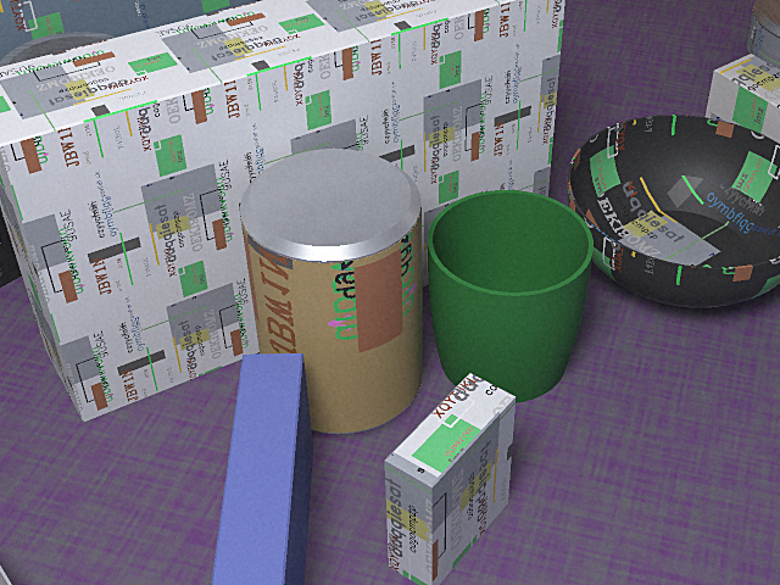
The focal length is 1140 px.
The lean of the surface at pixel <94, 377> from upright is 0 deg.
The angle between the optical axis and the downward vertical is 48 deg.
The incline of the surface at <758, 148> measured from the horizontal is 86 deg.
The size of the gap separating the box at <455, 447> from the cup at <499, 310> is 1.6 inches.
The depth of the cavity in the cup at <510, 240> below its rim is 2.7 inches.
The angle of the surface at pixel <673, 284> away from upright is 9 deg.
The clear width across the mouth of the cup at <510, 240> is 2.7 inches.
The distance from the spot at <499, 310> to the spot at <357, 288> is 2.6 inches.
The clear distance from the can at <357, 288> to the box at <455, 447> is 1.8 inches.
